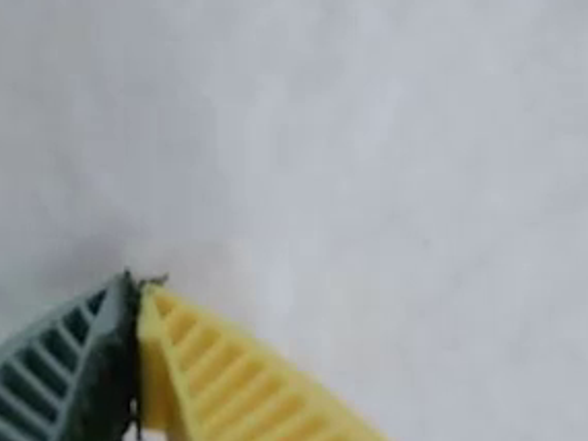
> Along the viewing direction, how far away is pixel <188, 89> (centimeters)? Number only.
12.2
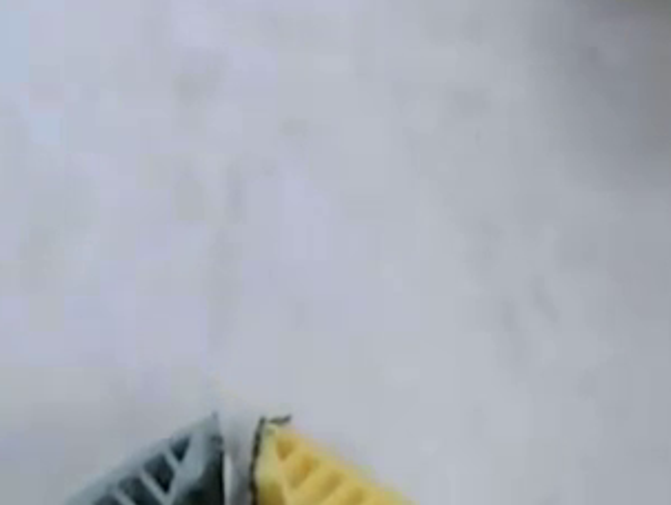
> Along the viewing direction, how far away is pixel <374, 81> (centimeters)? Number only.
18.6
